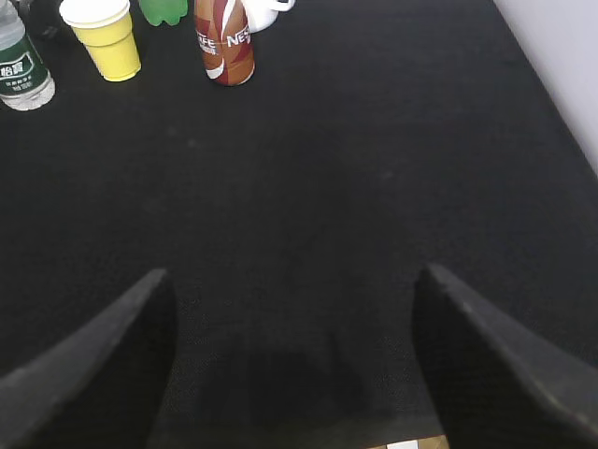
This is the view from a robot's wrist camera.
Input: What's the range from the camera to point column 358, row 240?
Output: Depth: 378 mm.
Input: Find the depth of point column 307, row 380.
Output: About 320 mm from the camera.
Input: What's the z-distance of point column 349, row 361 from the camera?
Output: That's 324 mm.
Input: Estimate the distance between the camera and point column 274, row 320.
Output: Depth: 345 mm.
Input: Given point column 48, row 13 and point column 452, row 311, return the one farther from the camera.
Output: My answer is point column 48, row 13.
Input: What's the depth of point column 269, row 108 in this frame?
Output: The camera is 471 mm from point column 269, row 108.
Input: Kindly provide the distance between point column 358, row 240 and point column 349, row 361.
Output: roughly 98 mm
